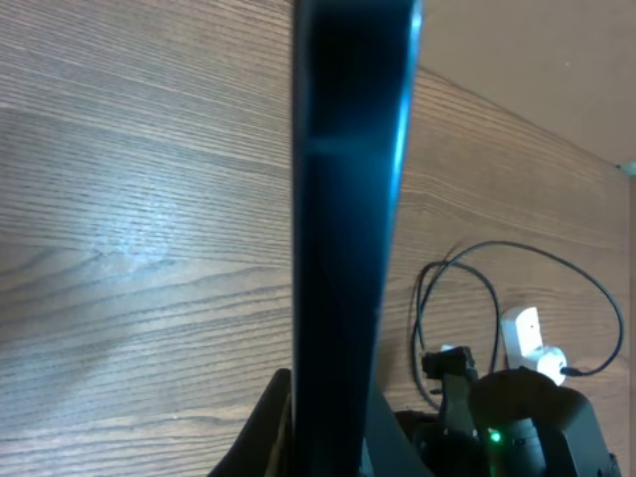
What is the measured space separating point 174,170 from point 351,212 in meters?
0.320

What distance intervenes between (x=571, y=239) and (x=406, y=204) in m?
0.419

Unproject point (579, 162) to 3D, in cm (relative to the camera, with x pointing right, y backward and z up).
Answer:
(46.8, -77.8, 13.6)

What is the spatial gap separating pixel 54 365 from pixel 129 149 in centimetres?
16.2

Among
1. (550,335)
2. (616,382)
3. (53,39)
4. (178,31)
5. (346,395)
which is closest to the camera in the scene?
(346,395)

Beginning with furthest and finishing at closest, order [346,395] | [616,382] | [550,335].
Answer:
[616,382] → [550,335] → [346,395]

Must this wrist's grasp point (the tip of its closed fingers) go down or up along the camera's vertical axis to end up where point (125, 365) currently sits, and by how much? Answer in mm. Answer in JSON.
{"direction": "down", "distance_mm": 60}

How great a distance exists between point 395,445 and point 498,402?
252 millimetres

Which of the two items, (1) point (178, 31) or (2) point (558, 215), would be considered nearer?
(1) point (178, 31)

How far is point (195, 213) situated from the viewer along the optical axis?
350 mm

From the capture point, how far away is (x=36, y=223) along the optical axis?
28.3 cm

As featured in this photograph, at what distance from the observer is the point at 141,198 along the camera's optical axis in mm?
325

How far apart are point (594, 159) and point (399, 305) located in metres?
0.585

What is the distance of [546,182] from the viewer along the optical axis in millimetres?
701

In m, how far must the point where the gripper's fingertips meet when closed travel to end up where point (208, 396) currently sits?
0.286

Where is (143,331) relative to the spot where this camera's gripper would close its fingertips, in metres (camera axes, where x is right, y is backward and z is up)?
(-0.129, -0.227, -0.037)

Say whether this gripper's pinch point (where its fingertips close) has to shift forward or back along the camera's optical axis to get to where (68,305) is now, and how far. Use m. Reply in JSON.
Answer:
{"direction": "forward", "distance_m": 0.197}

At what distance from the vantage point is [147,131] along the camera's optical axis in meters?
0.329

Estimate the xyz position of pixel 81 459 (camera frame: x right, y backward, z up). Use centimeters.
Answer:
(-16.5, -29.4, -15.4)

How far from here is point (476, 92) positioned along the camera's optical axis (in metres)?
0.584

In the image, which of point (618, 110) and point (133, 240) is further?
point (618, 110)

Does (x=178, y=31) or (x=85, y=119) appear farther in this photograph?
(x=178, y=31)

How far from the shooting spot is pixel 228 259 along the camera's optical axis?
0.366m

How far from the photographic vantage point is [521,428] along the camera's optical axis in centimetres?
26.4

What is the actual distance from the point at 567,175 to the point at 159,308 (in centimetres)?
71.0

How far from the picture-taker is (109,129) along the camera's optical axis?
0.313 metres

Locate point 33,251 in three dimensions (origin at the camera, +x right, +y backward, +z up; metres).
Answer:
(-0.190, -0.282, -0.008)
